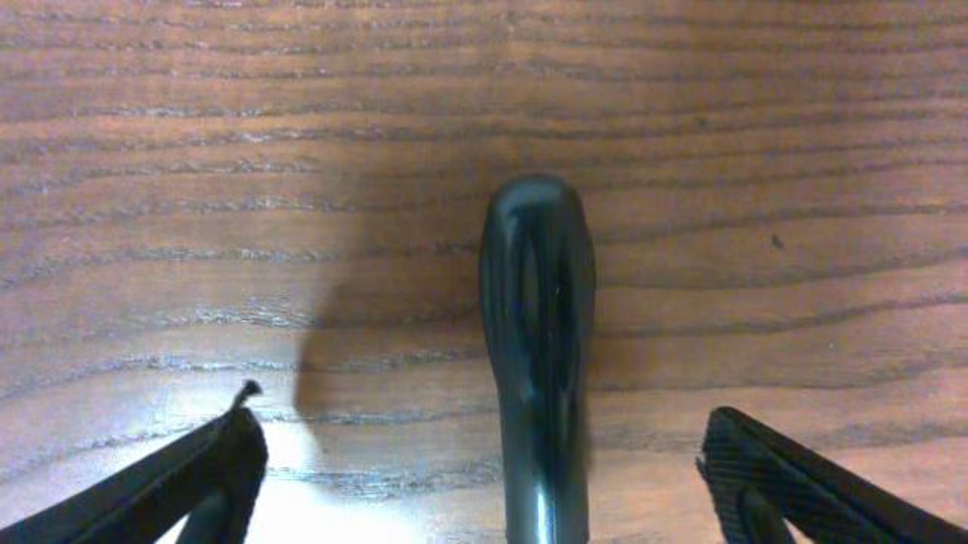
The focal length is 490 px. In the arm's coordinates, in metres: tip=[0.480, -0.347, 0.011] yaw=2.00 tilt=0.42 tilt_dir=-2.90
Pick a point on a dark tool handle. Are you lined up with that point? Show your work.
Dark tool handle: at (539, 302)
Spot straight below the gripper: (473, 421)
Offset right in the picture ≈ 0.011 m
Offset up in the picture ≈ 0.028 m
Picture right, in the arm's axes = (cos(yaw), sin(yaw)) = (cos(2.00), sin(2.00)) = (-0.416, 0.909)
Picture up, in the arm's axes = (-sin(yaw), cos(yaw)) = (-0.909, -0.416)
Move = offset right * picture right + offset up * picture up = 0.011 * (-0.416, 0.909) + 0.028 * (-0.909, -0.416) = (-0.030, -0.002) m
Target = tip + move = (0.480, -0.347) + (-0.030, -0.002) = (0.450, -0.349) m
Distance to move = sqrt((-0.030)^2 + (-0.002)^2) = 0.030 m
Lined up (within 0.02 m)? 0.030 >= 0.02, so no
